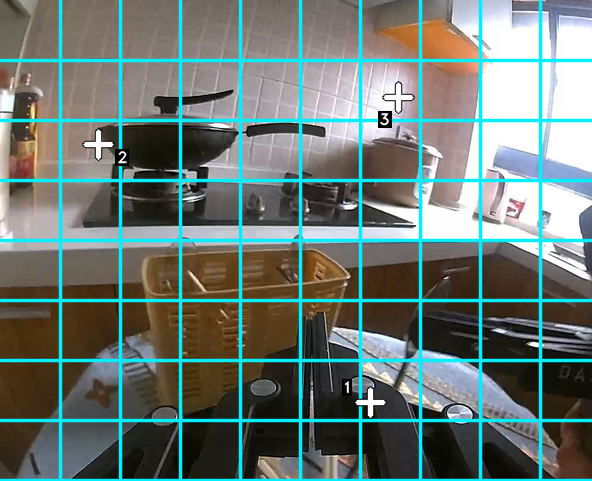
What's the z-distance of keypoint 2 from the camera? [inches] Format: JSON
{"result_in": 29.8}
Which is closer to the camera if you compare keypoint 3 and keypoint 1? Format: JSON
{"result": "keypoint 1"}
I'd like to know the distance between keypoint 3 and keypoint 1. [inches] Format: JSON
{"result_in": 54.7}
